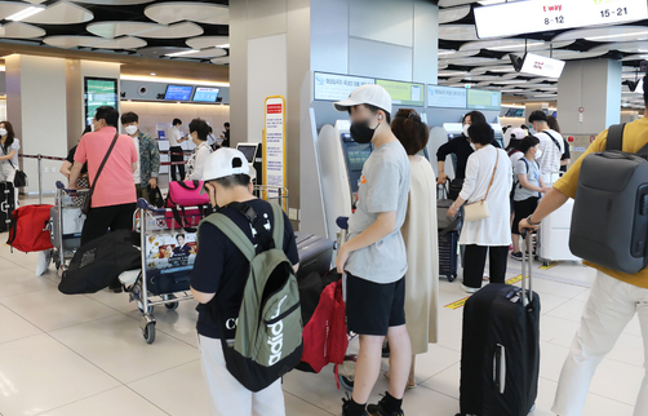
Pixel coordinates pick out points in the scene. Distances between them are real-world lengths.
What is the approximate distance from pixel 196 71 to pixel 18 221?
11.6 metres

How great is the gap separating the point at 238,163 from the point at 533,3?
220 inches

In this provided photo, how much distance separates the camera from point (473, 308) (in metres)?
2.60

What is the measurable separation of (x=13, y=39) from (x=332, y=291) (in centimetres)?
1184

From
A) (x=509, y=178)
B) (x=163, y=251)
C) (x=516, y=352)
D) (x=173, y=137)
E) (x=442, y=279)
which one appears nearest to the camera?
(x=516, y=352)

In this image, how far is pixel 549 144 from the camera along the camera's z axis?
6.62 meters

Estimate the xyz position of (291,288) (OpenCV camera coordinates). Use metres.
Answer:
(-0.11, 0.27, 1.83)

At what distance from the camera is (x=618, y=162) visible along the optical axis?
82.4 inches

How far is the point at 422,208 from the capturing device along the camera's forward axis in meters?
2.73

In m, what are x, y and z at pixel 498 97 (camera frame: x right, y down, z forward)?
(2.60, -1.64, 8.24)

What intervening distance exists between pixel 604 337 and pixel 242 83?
227 inches

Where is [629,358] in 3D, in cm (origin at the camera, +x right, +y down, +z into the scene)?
(197, 97, 356)

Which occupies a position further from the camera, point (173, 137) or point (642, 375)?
point (173, 137)

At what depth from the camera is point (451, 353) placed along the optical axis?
144 inches

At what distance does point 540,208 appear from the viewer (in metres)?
2.40

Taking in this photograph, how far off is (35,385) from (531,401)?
2.70 meters

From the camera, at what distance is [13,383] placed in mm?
3094

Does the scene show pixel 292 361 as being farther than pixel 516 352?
No

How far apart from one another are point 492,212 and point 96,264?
3239 mm

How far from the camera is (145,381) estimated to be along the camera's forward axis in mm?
3147

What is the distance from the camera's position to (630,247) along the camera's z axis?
2.08m

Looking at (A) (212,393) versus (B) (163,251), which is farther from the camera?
(B) (163,251)

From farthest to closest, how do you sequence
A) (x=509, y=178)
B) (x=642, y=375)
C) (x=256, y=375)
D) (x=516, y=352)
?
(x=509, y=178)
(x=642, y=375)
(x=516, y=352)
(x=256, y=375)
